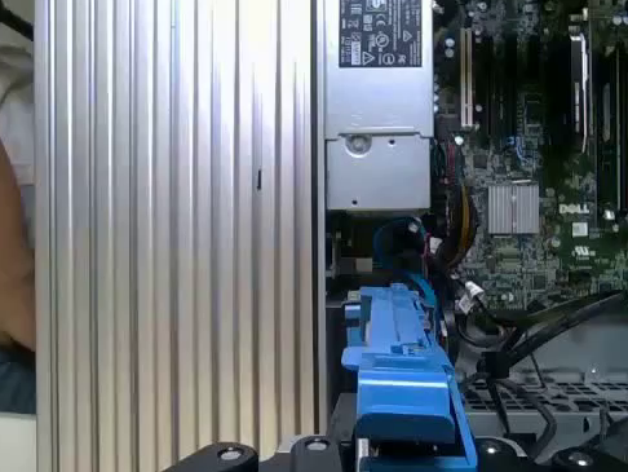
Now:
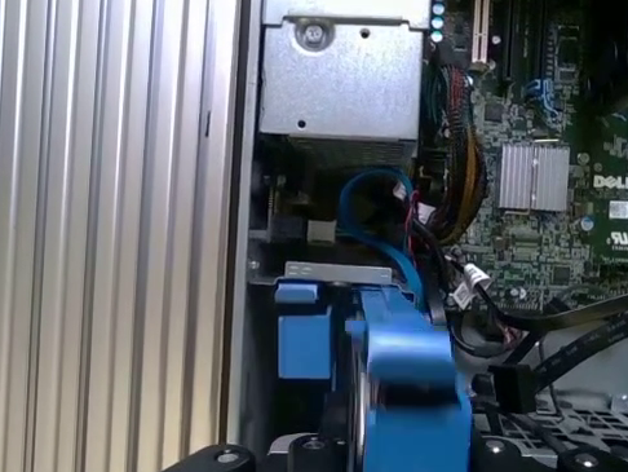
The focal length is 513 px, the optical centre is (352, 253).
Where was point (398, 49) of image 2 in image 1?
[414, 151]
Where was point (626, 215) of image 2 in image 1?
[585, 233]
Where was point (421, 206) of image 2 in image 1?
[432, 239]
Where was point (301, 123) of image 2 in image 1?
[354, 202]
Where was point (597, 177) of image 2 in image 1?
[561, 206]
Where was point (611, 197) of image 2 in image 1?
[573, 220]
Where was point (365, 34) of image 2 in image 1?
[391, 142]
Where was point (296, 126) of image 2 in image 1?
[351, 204]
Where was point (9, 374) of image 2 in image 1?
[118, 384]
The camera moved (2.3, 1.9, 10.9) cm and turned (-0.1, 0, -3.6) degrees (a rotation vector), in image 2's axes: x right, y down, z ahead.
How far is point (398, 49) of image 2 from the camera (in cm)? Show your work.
Same point in image 1: (414, 151)
Lens distortion: small
Corrected for the turn = (414, 151) rotated by (0.1, 0, 3.6) degrees = (420, 154)
Shift in y = 154 − 49 = 105 px
Pixels from centre = 154 − 253 = -99 px
Depth = (focal length × move down − pixels from centre × move ahead) / shift = (513 × 1.9 − (-99) × 10.9) / 105 = (974.7 − (-1079.1)) / 105 = 2053.8 / 105 = 19.6 cm
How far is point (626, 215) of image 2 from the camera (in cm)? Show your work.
Same point in image 1: (585, 233)
Lens distortion: small
Corrected for the turn = (585, 233) rotated by (0.1, 0, 3.6) degrees = (586, 247)
Shift in x = 586 − 626 = -40 px
Pixels from centre = 586 − 352 = 234 px
Depth = (focal length × move right − pixels from centre × move ahead) / shift = (513 × 2.3 − 234 × 10.9) / (-40) = (1179.9 − 2550.6) / (-40) = -1370.7 / (-40) = 34.3 cm
